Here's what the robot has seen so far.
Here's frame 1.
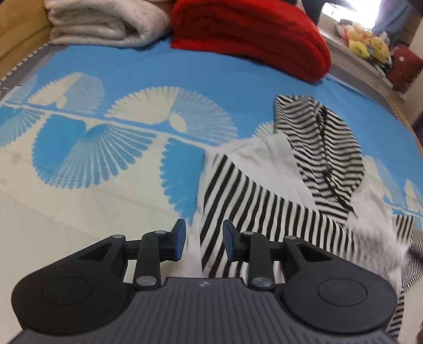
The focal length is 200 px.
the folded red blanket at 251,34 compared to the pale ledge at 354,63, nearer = The folded red blanket.
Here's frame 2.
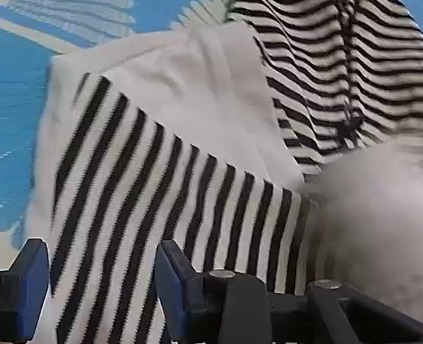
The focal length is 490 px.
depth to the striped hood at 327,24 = 46.2 cm.
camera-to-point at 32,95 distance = 33.1 cm.
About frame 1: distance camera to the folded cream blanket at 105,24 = 48.5 cm.
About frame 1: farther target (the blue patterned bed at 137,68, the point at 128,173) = The blue patterned bed at 137,68.
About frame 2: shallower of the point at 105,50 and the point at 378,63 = The point at 105,50.
